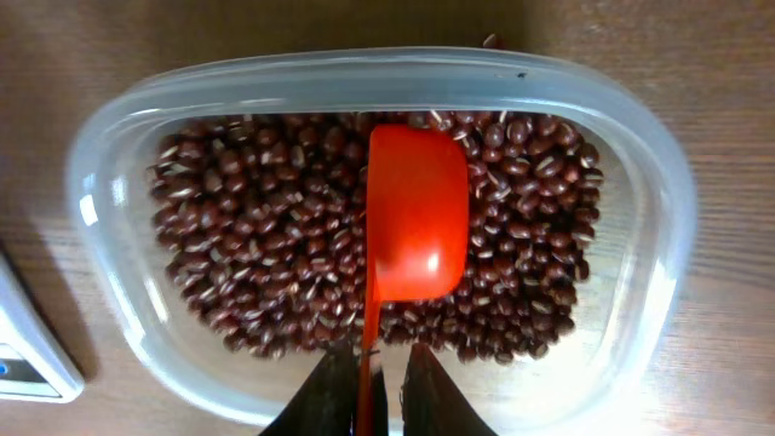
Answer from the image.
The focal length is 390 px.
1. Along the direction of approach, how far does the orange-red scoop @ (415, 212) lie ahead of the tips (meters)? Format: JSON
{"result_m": 0.027}
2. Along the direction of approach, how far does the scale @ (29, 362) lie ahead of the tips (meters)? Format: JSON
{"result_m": 0.104}
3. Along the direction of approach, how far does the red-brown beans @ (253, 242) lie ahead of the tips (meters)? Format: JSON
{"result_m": 0.039}
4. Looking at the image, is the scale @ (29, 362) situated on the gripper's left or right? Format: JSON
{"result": "left"}
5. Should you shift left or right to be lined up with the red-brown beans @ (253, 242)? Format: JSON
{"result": "left"}
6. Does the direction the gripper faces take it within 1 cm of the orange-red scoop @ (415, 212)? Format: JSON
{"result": false}
